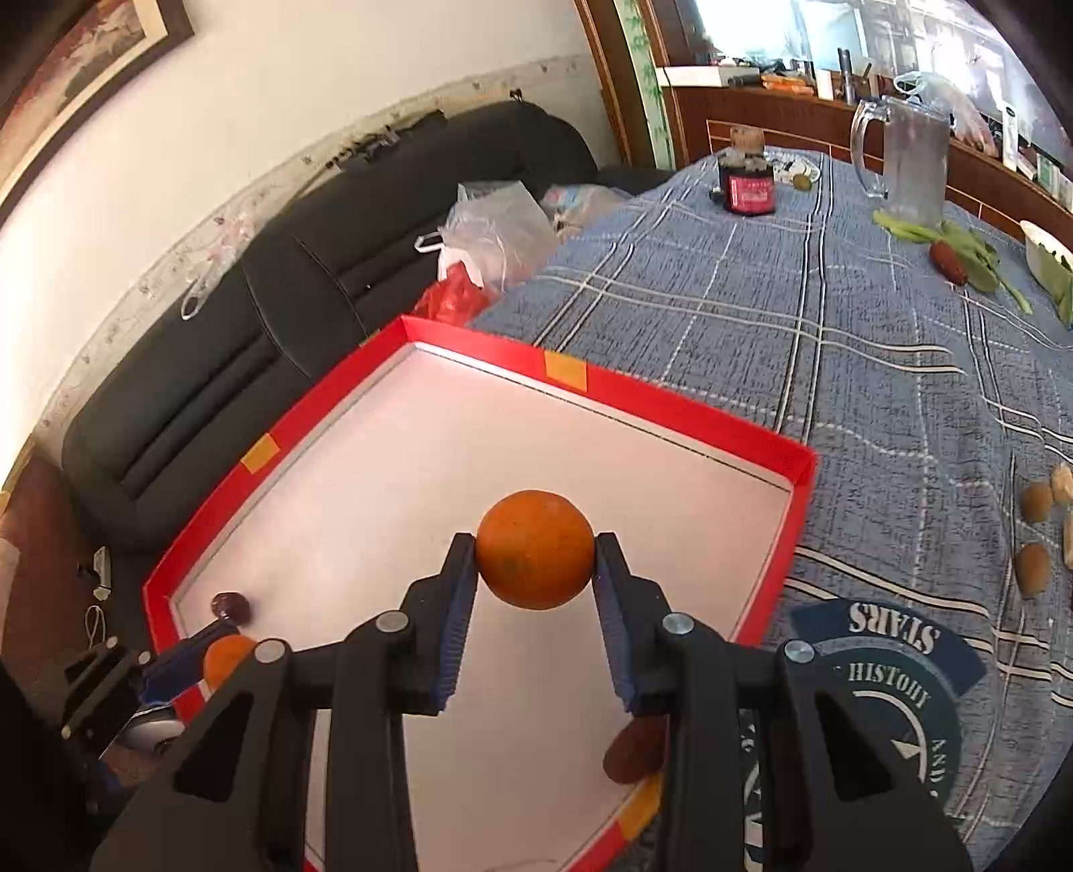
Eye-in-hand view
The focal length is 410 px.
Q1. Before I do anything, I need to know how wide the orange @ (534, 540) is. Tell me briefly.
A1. Just about 32 millimeters.

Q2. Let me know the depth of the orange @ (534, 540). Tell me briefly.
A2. Somewhere near 105 millimeters.

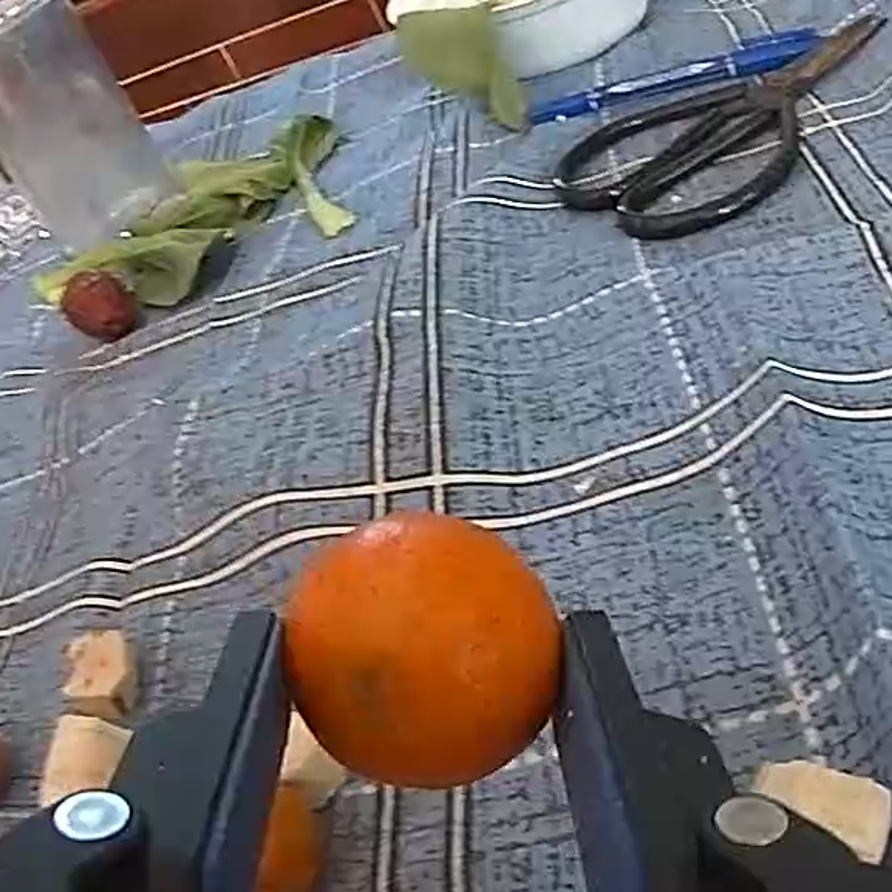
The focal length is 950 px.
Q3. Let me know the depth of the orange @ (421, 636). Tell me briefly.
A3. Somewhere near 105 millimeters.

